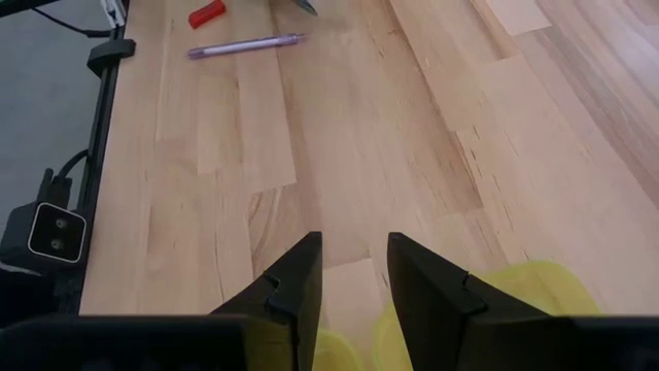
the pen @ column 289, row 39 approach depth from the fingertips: 12.2 in
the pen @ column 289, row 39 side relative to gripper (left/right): left
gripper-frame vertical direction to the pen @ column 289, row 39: up
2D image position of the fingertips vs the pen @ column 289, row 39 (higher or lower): lower
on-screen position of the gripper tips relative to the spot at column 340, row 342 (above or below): above
